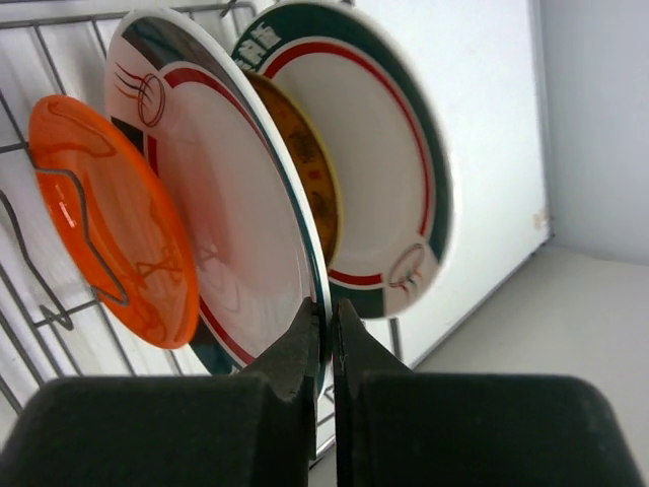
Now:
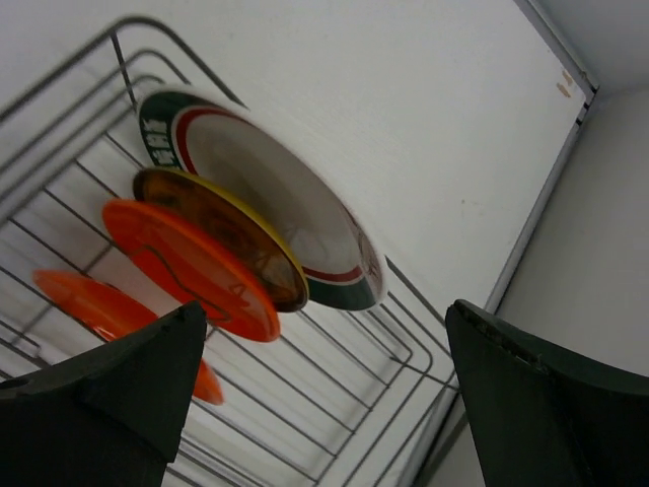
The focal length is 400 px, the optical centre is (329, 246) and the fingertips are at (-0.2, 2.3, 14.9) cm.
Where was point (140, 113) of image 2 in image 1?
[262, 14]
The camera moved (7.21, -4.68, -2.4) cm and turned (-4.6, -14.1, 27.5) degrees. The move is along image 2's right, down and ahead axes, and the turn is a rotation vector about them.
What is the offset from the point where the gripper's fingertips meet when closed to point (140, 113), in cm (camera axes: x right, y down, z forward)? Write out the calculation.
Same point in image 1: (262, 14)
Lens distortion: small
Corrected for the turn = (262, 14) rotated by (4.6, 14.1, -27.5) degrees = (249, 17)
Shift in x = 249 - 140 = 109 px
Pixels from centre = 249 - 329 = -80 px
Depth = (focal length * move right - pixels from centre * move ahead) / shift = (400 * 7.21 - (-80) * (-2.4)) / 109 = (2884 - 192) / 109 = 2692 / 109 = 24.7 cm
Right of the camera ~ -11.8 cm
Down from the camera ~ -8.3 cm
Offset = (right, down, depth) - fingertips = (-11.8, -8.3, 24.7) - (-0.2, 2.3, 14.9) = (-11.6, -10.6, 9.8) cm
Between the fingers? no
